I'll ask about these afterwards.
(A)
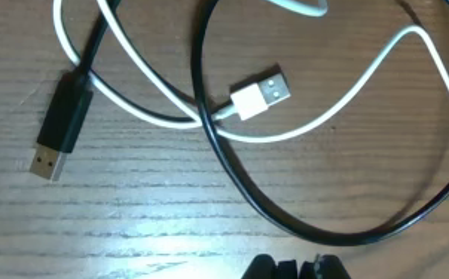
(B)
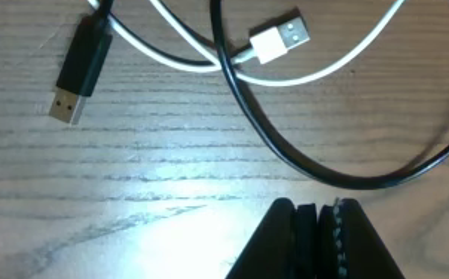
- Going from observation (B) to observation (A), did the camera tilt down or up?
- up
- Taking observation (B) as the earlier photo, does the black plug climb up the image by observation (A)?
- no
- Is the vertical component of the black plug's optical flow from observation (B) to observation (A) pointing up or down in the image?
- down
